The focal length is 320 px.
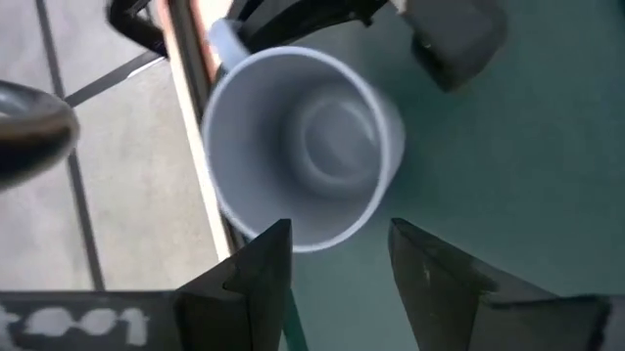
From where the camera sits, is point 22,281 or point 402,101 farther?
point 22,281

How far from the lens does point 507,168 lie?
0.249 metres

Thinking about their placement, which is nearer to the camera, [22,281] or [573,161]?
[573,161]

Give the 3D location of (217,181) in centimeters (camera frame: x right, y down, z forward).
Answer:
(-4.6, 0.3, 15.6)

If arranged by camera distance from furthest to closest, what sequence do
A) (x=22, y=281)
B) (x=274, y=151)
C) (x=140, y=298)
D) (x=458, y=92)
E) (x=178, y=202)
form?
(x=22, y=281)
(x=178, y=202)
(x=458, y=92)
(x=274, y=151)
(x=140, y=298)

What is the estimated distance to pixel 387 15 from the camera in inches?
11.35

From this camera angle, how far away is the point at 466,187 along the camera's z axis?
0.850 ft

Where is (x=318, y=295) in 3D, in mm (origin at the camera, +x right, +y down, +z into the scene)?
(6, 114, 298)

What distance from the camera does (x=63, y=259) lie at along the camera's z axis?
1538mm

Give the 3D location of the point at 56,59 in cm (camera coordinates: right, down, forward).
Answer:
(-133.2, -60.6, 164.9)

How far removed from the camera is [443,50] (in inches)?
4.51

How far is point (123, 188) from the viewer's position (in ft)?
4.735

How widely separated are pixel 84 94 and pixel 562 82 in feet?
6.223

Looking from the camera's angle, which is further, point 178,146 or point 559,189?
point 178,146

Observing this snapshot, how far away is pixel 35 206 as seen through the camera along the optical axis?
1624mm

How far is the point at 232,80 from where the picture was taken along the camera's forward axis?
0.449 ft

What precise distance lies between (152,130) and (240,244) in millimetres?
1290

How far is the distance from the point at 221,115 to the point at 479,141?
20.9 centimetres

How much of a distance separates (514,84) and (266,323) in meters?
0.271

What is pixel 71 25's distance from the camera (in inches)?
64.06

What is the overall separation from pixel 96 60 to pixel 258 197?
181.1cm

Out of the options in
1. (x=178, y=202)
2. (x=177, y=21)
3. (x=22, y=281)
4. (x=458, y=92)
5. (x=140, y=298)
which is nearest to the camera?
(x=140, y=298)

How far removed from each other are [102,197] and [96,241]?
0.669 feet
